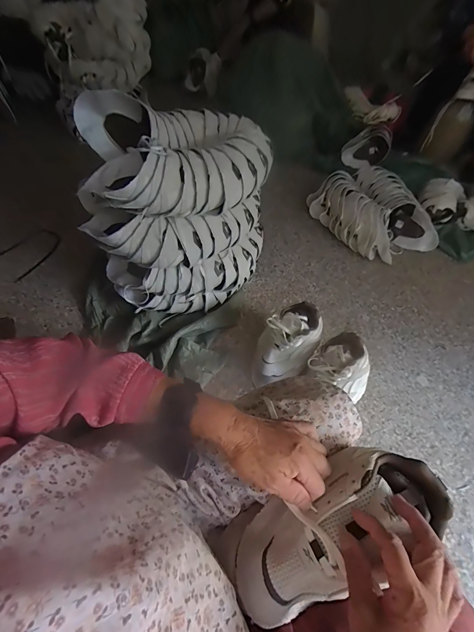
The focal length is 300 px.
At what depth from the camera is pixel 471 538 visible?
0.70m

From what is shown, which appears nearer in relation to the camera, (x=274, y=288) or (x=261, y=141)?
(x=261, y=141)

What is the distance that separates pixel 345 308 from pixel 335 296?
5.9 centimetres

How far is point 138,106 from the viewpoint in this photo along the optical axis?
715 mm

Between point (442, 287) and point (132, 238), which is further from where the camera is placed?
point (442, 287)

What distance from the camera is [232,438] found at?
30.5 cm

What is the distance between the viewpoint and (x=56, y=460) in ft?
0.83

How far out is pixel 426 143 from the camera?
151.6 centimetres

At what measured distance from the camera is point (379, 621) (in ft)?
0.78

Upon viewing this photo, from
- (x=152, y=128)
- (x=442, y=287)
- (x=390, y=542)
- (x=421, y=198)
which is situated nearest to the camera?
(x=390, y=542)

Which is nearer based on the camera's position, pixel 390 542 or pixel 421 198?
pixel 390 542

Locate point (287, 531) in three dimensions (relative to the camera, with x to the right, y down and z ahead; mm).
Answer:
(56, 238, 331)

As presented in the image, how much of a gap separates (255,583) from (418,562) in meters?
0.16

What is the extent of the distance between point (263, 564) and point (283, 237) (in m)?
1.10

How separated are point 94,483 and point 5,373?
123mm

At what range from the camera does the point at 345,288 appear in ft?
3.62

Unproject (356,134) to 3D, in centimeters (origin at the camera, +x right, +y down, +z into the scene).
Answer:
(62.8, -95.0, 156.1)

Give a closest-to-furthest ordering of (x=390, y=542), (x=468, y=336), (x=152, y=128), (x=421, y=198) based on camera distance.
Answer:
1. (x=390, y=542)
2. (x=152, y=128)
3. (x=468, y=336)
4. (x=421, y=198)

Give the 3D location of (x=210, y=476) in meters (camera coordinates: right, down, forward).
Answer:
(-0.031, 0.190, 0.354)

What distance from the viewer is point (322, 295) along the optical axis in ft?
3.54

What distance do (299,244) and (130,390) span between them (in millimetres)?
1046

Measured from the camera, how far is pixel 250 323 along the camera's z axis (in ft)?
3.30

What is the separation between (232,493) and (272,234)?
1050 mm
